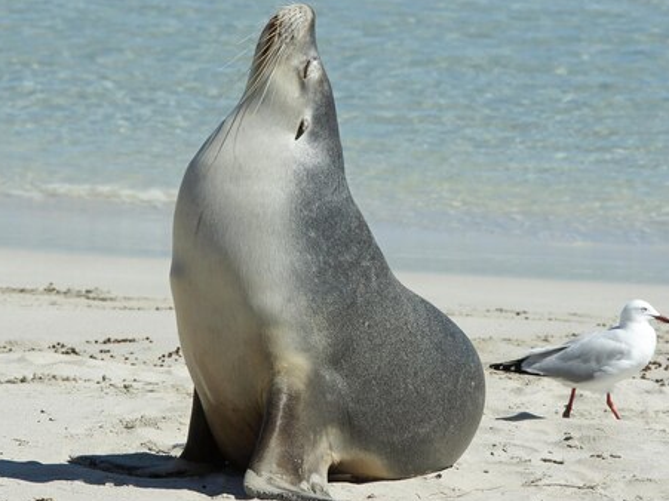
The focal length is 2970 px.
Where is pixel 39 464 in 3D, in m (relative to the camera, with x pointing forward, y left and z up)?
(10.58, 1.05, -0.76)

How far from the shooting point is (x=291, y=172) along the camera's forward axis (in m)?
10.3

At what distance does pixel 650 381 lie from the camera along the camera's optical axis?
15.6 meters

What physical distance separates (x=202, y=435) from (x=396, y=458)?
77 centimetres

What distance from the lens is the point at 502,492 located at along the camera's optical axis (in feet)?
34.9

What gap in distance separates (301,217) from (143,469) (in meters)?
1.11

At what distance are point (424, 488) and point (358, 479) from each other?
0.83 ft

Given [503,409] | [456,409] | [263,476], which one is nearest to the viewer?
[263,476]

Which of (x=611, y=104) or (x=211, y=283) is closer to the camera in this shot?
(x=211, y=283)

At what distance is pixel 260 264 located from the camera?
9883 mm

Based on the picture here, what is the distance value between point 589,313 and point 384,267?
854 centimetres

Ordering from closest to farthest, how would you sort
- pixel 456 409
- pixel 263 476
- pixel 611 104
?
1. pixel 263 476
2. pixel 456 409
3. pixel 611 104

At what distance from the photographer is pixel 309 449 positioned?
9969 mm

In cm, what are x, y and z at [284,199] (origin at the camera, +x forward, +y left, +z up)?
(1016, 17, 17)

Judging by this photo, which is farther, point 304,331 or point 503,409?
point 503,409

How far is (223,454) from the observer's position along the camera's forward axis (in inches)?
418

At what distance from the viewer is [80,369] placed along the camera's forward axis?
14421 millimetres

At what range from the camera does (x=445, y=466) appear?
11.4 metres

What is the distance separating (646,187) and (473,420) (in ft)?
63.6

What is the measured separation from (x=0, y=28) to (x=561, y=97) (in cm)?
1074

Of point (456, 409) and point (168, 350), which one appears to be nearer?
point (456, 409)

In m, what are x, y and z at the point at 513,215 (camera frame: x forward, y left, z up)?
(27.95, -1.69, 0.33)

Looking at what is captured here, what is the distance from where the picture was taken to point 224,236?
9.84m
